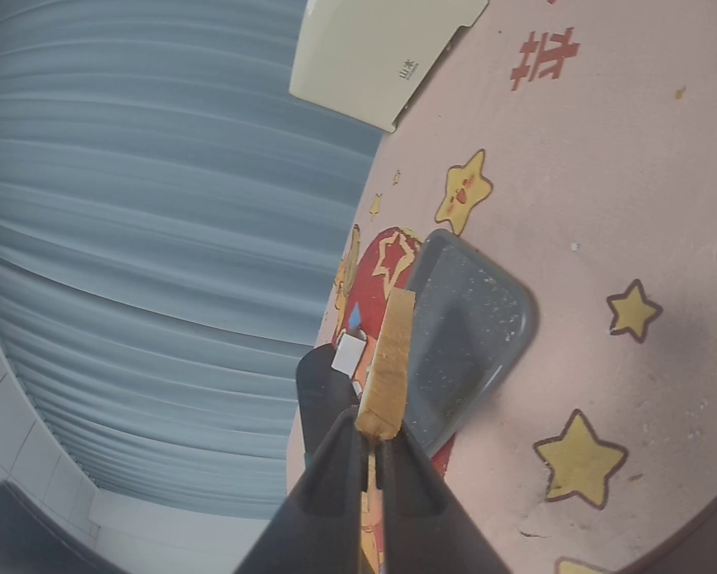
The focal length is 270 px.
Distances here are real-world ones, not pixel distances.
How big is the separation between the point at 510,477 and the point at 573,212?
0.119 meters

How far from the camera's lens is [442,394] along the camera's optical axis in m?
0.143

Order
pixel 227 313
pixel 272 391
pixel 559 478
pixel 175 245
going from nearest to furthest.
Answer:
pixel 559 478
pixel 175 245
pixel 227 313
pixel 272 391

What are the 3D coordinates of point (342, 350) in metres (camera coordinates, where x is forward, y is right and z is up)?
(0.295, -0.018, -0.072)

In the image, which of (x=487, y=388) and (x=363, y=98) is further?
(x=363, y=98)

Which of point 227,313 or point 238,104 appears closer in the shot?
point 238,104

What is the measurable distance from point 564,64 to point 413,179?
17.3 cm

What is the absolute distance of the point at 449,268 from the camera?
156mm

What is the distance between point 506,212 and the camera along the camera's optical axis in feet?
0.418

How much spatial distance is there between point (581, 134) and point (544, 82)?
4.9 cm

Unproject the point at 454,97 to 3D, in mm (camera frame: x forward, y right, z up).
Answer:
(195, 84, 169)

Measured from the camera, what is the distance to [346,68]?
249 mm

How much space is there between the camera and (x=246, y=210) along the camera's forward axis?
871 mm

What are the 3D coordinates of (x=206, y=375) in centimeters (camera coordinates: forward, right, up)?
(122.1, -77.1, -45.2)

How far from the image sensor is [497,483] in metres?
0.097

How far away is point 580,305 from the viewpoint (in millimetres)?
81

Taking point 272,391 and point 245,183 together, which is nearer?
point 245,183

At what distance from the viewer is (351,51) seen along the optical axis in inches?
8.96

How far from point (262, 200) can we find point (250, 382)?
92.3cm

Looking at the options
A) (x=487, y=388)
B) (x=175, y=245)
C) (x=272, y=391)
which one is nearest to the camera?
(x=487, y=388)

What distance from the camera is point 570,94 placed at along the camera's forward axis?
0.087m

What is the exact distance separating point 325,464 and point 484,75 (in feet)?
0.829

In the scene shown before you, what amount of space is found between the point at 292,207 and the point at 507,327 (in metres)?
0.890
